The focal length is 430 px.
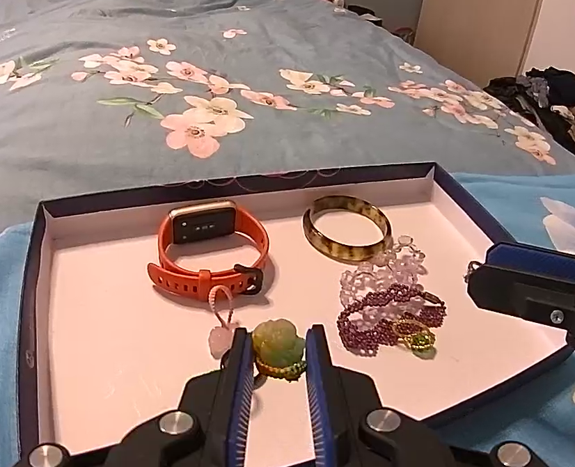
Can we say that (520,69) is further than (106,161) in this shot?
Yes

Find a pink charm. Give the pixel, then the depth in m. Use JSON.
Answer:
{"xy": [220, 335], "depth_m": 0.207}

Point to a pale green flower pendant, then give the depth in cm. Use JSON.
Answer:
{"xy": [280, 346], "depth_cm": 12.2}

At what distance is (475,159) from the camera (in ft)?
2.012

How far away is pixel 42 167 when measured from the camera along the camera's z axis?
1.311ft

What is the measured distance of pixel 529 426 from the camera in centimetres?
19.0

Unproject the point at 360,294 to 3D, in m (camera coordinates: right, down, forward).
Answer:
(0.042, 0.035, 0.242)

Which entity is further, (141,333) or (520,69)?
(520,69)

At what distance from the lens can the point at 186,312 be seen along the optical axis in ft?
0.736

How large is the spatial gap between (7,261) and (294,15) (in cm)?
131.3

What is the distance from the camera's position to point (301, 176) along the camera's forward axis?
0.974 ft

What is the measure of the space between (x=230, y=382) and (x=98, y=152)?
1.330 ft

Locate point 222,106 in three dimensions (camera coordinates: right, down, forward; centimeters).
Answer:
(-8.8, -17.3, 56.2)

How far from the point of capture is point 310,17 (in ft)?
4.156

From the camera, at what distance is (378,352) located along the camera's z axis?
0.222 metres

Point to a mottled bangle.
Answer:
(346, 228)

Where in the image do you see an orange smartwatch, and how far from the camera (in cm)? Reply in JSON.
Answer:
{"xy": [213, 248], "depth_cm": 26.6}

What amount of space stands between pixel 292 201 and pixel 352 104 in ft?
1.571

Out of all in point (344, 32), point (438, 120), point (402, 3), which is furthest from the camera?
point (402, 3)

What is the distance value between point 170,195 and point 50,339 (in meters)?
0.118

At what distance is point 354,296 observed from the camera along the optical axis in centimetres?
23.9
